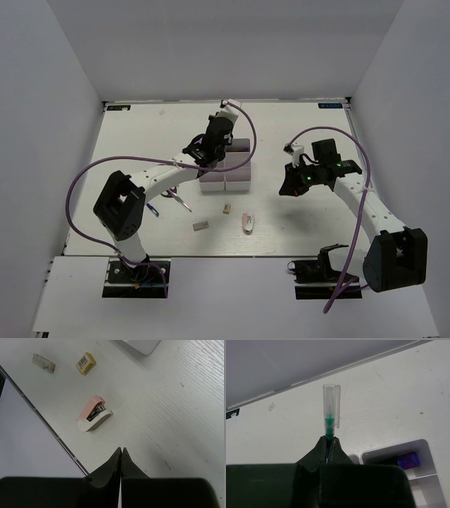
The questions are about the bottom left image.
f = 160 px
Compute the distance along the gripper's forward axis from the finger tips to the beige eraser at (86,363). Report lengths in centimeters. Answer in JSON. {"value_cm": 18.5}
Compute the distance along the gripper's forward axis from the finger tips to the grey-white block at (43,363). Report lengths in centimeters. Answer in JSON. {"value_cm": 23.1}
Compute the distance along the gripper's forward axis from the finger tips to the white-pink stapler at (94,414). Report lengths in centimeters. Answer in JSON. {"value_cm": 11.8}
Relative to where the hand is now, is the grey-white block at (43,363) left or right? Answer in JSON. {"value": "left"}
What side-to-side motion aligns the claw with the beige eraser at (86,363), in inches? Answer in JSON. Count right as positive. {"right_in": -2.7}
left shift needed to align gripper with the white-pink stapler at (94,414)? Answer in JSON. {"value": true}
